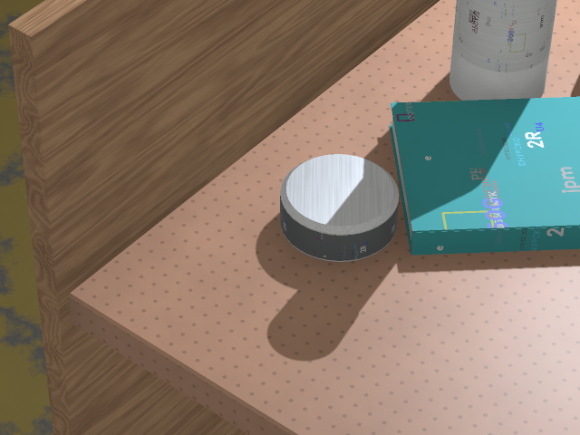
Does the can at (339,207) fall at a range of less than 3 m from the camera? yes
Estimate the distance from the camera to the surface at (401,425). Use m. about 1.22 m
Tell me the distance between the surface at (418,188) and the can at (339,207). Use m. about 0.07 m
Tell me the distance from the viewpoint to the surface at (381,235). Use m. about 1.32 m
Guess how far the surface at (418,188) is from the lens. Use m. about 1.35 m
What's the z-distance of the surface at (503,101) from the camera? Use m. about 1.43 m
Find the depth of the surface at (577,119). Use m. about 1.41 m
